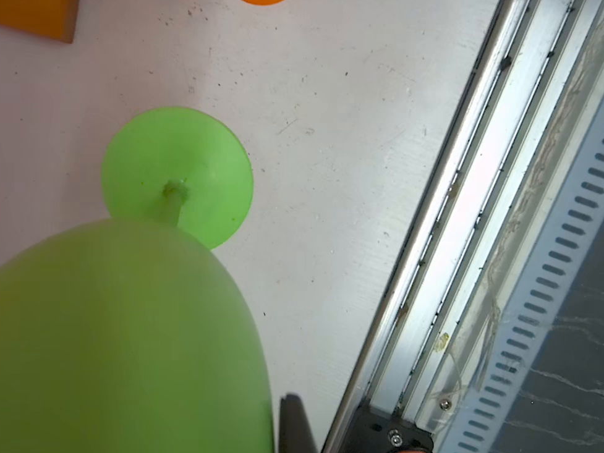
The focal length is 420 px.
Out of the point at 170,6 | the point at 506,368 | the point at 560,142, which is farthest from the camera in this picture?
the point at 506,368

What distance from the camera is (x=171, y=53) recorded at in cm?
31.6

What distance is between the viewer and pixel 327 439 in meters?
0.40

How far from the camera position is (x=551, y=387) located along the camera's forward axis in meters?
0.38

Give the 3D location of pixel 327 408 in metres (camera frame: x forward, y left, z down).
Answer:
(0.391, -0.021, 0.152)

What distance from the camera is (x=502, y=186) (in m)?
0.34

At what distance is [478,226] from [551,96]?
10.5cm

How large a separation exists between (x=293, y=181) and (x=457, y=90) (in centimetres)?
14.2

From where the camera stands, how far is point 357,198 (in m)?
0.34

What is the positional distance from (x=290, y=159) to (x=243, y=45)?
0.09m

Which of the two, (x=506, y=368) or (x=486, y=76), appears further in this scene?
(x=506, y=368)

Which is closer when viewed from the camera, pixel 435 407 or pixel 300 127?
pixel 300 127

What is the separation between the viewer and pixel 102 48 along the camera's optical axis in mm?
314

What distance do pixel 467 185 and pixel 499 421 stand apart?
19.6 centimetres

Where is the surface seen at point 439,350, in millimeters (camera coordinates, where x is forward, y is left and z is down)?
(375, -114, 96)

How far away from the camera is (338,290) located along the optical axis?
0.36m

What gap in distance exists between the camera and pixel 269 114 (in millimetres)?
328
